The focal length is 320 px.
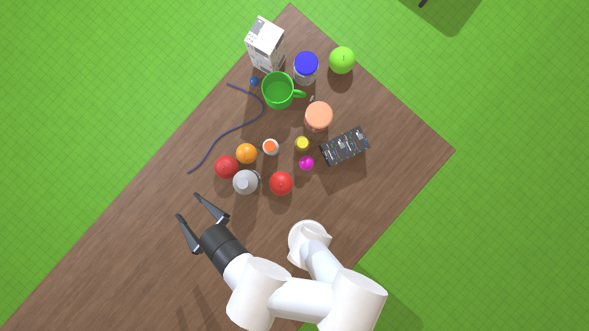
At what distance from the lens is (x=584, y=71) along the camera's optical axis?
1.84 meters

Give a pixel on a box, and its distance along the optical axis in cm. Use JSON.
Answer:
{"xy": [344, 146], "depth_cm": 89.6}

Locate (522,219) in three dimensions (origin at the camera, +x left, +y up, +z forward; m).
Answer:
(-1.294, -0.308, 1.837)

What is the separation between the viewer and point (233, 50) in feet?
5.99

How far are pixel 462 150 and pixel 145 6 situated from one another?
6.444 ft

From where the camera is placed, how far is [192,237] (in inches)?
27.58

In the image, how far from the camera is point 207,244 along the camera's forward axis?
0.65m

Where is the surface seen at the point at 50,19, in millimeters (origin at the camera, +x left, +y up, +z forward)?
(1367, 821, 1815)

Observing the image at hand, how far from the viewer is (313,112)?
85.8cm

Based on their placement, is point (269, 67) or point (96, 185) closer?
point (269, 67)

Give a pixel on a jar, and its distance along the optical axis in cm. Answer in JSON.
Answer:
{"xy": [305, 68], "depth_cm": 85.1}

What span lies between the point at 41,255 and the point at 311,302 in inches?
76.52

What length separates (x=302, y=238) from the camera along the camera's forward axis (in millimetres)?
837

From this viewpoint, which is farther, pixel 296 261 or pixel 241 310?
pixel 296 261

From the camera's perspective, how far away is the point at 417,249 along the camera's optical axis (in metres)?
1.83

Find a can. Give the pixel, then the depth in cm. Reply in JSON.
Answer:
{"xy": [317, 116], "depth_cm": 85.8}

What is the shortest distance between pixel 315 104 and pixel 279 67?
0.18 meters

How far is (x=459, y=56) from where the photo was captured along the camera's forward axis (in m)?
1.84

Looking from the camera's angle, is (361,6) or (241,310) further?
(361,6)

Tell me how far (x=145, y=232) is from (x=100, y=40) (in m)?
1.40
